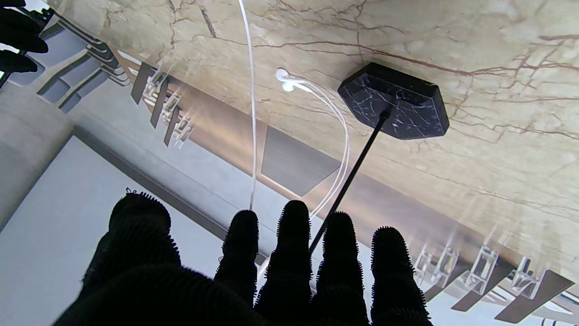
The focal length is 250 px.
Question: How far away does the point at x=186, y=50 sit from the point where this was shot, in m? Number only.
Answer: 0.415

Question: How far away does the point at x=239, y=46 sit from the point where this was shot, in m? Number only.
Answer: 0.293

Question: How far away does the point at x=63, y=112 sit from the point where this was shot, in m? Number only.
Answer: 0.800

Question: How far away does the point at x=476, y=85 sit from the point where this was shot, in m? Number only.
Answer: 0.158

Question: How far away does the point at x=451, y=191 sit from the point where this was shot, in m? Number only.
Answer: 0.348

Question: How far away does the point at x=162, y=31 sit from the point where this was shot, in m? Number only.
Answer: 0.396

